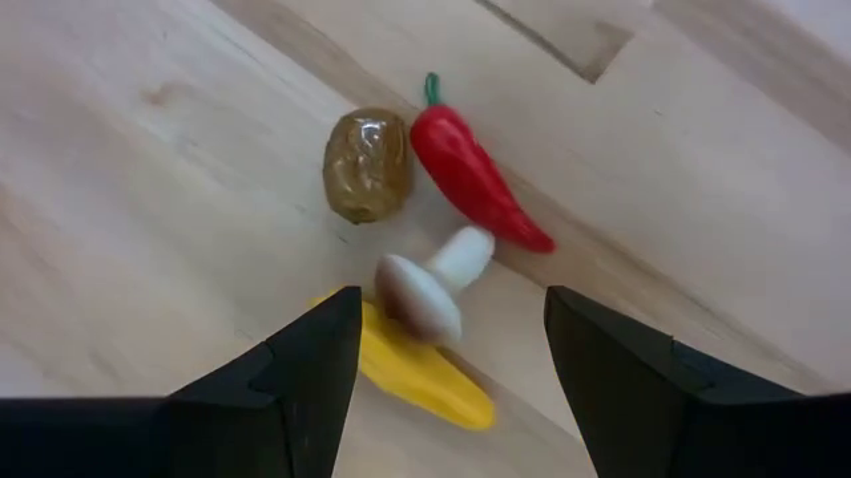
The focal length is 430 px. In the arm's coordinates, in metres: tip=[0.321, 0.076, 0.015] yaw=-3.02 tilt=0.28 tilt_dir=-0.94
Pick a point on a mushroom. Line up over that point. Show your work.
Mushroom: at (428, 284)
Spot straight below the gripper: (465, 300)
Gap right in the picture ≈ -0.009 m
Gap up in the picture ≈ 0.005 m
Picture right, in the arm's axes = (cos(yaw), sin(yaw)) = (cos(-3.02), sin(-3.02)) = (-0.993, -0.121)
Picture up, in the arm's axes = (-sin(yaw), cos(yaw)) = (0.121, -0.993)
Move = gap right * picture right + gap up * picture up = -0.009 * (-0.993, -0.121) + 0.005 * (0.121, -0.993) = (0.010, -0.004) m
Target = tip + move = (0.321, 0.076) + (0.010, -0.004) = (0.331, 0.072) m
Distance to move = sqrt(0.010^2 + (-0.004)^2) = 0.011 m
Lined up before moving (within 0.02 m)? 0.011 < 0.02, so yes
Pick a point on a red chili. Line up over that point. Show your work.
Red chili: at (482, 182)
Spot straight below the gripper: (465, 300)
Gap right in the picture ≈ 0.004 m
Gap up in the picture ≈ 0.032 m
Picture right, in the arm's axes = (cos(yaw), sin(yaw)) = (cos(-3.02), sin(-3.02)) = (-0.993, -0.121)
Picture up, in the arm's axes = (-sin(yaw), cos(yaw)) = (0.121, -0.993)
Move = gap right * picture right + gap up * picture up = 0.004 * (-0.993, -0.121) + 0.032 * (0.121, -0.993) = (0.000, -0.032) m
Target = tip + move = (0.321, 0.076) + (0.000, -0.032) = (0.321, 0.044) m
Distance to move = sqrt(0.000^2 + (-0.032)^2) = 0.032 m
Lined up before moving (within 0.02 m)? 0.032 >= 0.02, so no
